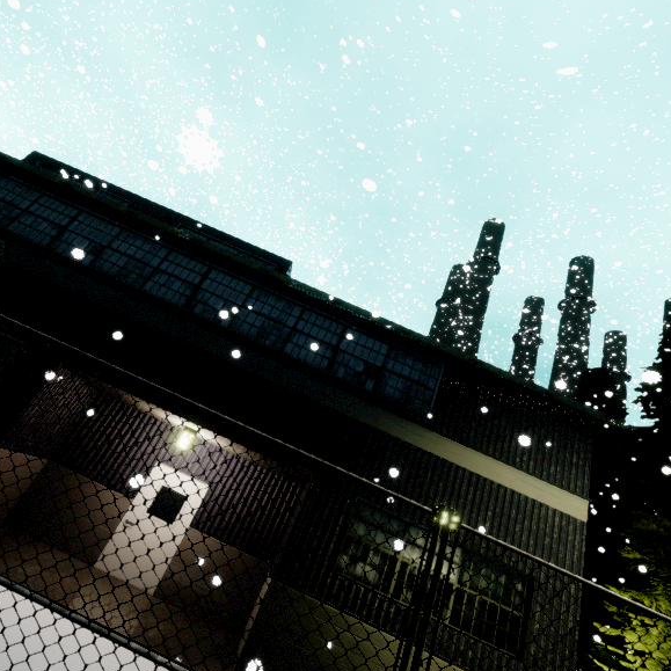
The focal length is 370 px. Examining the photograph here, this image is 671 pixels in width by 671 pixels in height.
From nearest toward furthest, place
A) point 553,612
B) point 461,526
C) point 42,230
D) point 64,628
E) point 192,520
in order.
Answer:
1. point 461,526
2. point 64,628
3. point 553,612
4. point 192,520
5. point 42,230

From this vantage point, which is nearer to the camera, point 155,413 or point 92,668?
point 92,668

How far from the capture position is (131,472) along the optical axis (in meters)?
9.07

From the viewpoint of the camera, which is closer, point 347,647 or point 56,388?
point 347,647

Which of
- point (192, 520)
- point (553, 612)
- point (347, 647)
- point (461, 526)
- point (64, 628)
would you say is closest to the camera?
point (461, 526)

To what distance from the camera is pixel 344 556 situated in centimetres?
738

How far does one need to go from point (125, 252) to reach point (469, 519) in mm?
10493

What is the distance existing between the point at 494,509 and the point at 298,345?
18.9 ft

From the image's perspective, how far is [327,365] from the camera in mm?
9112

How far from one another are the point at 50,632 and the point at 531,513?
8883 mm

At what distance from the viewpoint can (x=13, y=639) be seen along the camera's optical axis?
455cm

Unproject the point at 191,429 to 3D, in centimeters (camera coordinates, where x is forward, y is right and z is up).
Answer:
(836, -328, -215)

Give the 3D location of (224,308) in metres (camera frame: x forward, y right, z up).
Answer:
(9.35, -2.82, 0.66)

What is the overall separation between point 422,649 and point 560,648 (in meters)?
7.02

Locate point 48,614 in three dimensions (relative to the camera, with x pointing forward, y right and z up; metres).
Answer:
(5.47, -4.35, -4.23)

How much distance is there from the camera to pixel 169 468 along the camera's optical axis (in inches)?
365

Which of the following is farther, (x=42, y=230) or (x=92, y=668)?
(x=42, y=230)

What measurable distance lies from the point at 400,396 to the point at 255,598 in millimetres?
5699

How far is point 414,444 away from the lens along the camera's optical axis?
8.45 metres

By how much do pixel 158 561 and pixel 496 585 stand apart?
7440mm

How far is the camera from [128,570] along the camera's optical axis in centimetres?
824

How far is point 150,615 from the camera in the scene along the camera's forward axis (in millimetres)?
7007

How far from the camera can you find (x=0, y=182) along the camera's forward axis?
9.95 meters
